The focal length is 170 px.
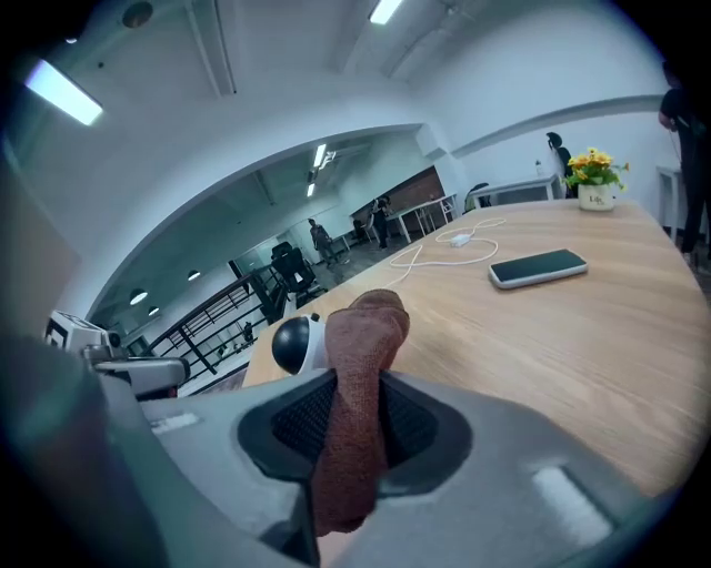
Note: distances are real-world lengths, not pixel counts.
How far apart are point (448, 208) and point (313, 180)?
3.907 metres

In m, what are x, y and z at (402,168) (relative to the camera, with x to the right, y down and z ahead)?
(1.051, -2.768, 3.375)

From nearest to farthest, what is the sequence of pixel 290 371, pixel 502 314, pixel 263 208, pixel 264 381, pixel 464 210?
1. pixel 290 371
2. pixel 502 314
3. pixel 264 381
4. pixel 464 210
5. pixel 263 208

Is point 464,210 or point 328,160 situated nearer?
point 464,210

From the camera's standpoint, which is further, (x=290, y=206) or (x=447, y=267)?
(x=290, y=206)

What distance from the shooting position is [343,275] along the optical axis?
145.03 inches

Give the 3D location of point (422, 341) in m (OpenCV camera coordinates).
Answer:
(0.087, 0.073, 0.210)

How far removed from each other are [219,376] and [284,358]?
266.0 cm

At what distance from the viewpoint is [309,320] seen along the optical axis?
0.541 ft

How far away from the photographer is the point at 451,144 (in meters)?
2.117

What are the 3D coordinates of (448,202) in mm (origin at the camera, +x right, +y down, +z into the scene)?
(1714, -1592, 2759)

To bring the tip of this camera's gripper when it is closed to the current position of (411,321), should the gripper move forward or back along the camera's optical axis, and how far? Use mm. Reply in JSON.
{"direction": "forward", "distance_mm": 151}

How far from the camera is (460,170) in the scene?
233.8 centimetres

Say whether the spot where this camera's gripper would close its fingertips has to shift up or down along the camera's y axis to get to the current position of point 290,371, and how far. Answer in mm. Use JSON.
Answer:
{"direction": "down", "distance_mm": 30}

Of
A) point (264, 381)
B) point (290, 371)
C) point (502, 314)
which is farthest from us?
point (264, 381)

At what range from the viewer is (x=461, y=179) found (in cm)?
238.0

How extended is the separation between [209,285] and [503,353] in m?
7.608

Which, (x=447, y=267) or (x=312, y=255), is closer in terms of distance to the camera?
(x=447, y=267)

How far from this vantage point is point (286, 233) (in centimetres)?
538.0

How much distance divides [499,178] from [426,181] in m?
1.545

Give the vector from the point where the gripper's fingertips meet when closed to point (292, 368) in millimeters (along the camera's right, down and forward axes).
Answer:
(-55, 25, 38)

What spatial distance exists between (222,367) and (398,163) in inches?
205.59

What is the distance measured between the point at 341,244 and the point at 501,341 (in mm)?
5706

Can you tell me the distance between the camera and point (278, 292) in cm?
296.1

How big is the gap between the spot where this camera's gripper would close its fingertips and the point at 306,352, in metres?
0.054

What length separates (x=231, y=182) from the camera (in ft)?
5.075

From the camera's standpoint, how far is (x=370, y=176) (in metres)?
4.520
